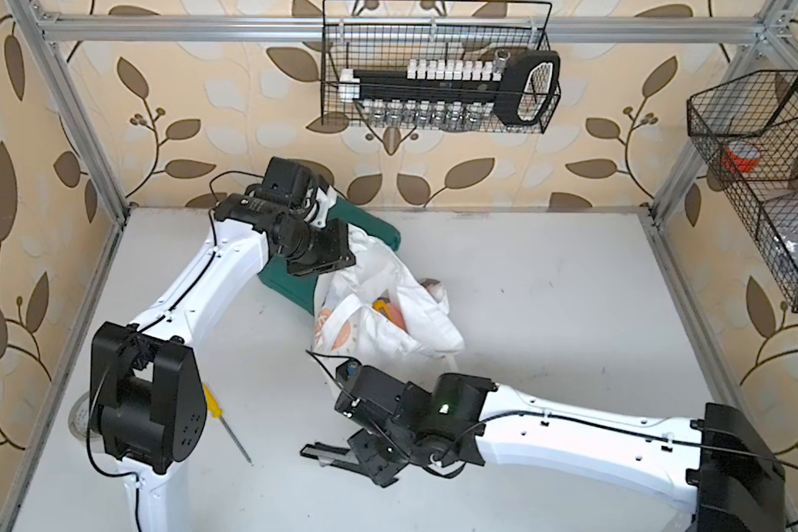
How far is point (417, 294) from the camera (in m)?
0.90
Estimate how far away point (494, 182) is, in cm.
120.4
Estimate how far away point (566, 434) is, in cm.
49.3
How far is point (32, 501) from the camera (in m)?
0.86
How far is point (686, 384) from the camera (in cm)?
97.2
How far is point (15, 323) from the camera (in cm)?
91.6
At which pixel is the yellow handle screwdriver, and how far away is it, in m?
(210, 399), 0.940 m
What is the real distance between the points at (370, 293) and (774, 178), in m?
0.65
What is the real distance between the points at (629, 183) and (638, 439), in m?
0.88
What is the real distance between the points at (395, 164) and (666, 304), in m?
0.59
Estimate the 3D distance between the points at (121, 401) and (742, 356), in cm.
101.1
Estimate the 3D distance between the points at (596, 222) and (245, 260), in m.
0.88
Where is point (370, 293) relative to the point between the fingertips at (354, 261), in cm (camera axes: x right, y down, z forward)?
2.9, 5.5, 12.0
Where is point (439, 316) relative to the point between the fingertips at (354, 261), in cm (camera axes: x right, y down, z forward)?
13.8, 8.9, 2.4
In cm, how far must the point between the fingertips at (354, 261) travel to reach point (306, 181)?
19.0
